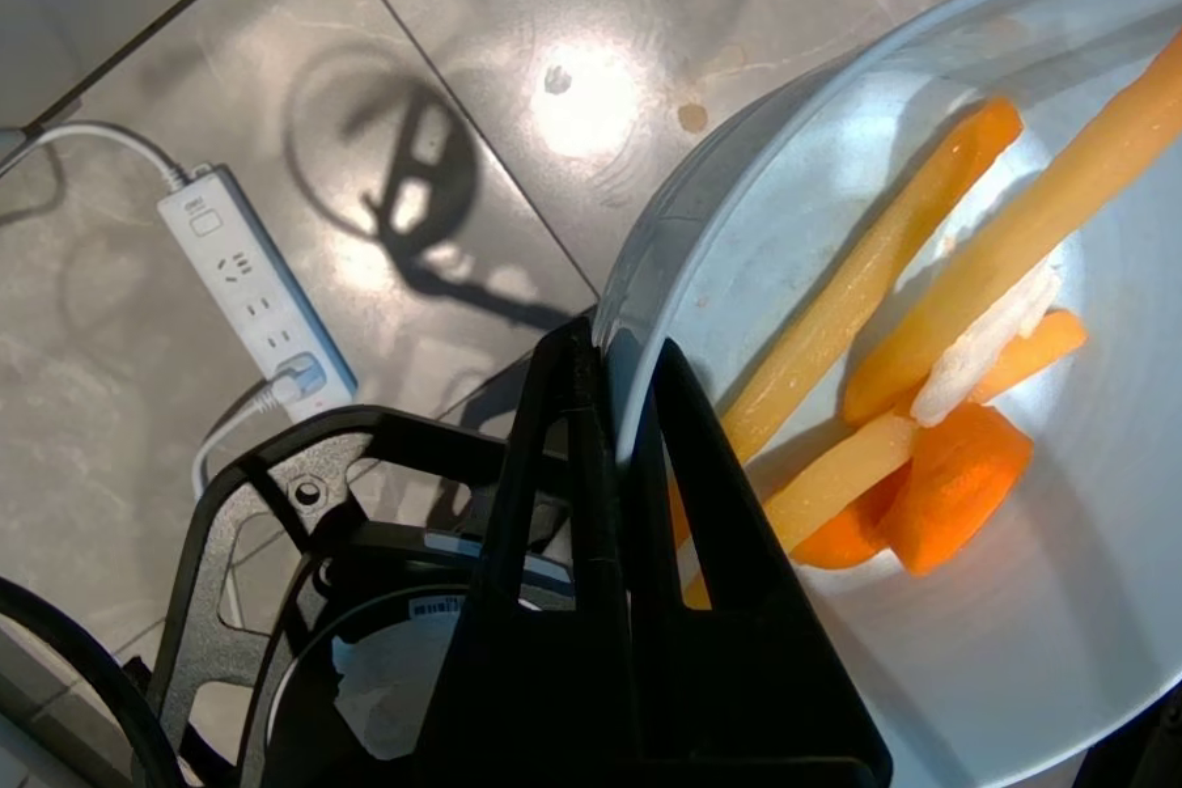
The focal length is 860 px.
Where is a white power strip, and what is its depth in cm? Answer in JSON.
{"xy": [208, 215], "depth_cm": 64.4}
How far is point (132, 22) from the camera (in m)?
0.523
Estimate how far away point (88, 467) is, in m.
0.726
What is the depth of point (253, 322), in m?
0.672
